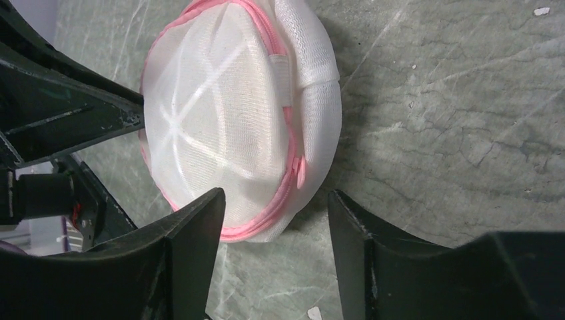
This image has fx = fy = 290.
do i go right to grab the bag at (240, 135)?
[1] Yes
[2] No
[2]
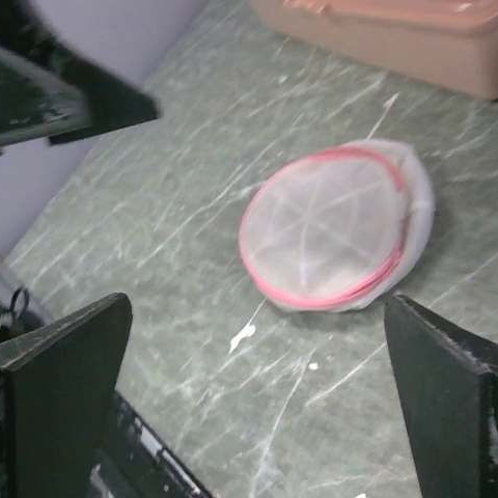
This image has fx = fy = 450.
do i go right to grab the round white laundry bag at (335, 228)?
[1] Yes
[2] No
[1]
